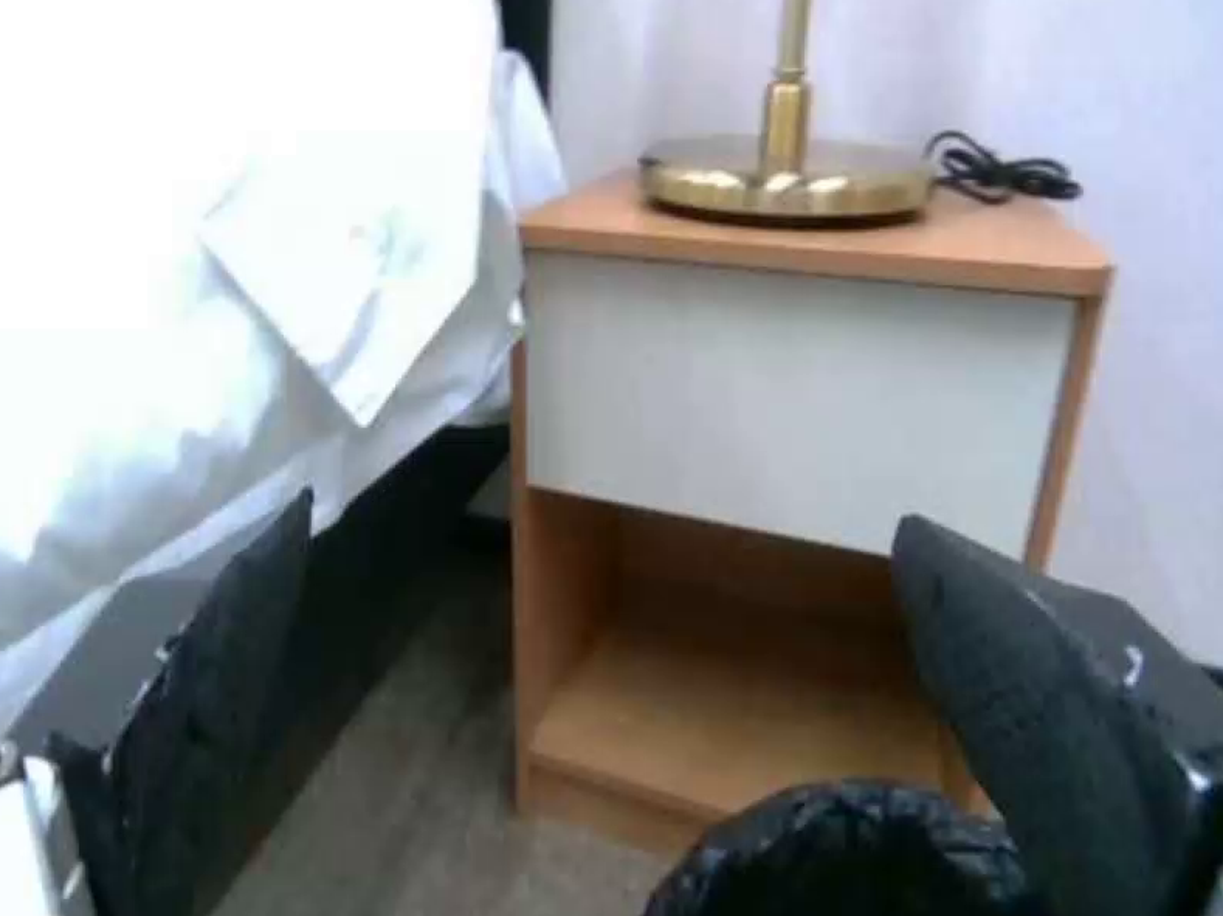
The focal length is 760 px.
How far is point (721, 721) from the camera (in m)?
0.74
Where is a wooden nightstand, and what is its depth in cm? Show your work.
Location: (743, 402)
Opposite edges: (514, 506), (1052, 535)
Apparent span = sqrt((1052 - 514)**2 + (535 - 506)**2) = 539 px
Actual span ~ 39.2 cm
Distance from the camera = focal length * actual span / apparent span = 760 * 39.2 / 539 = 55.3 cm
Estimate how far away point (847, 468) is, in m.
0.53
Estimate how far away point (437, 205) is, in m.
0.35
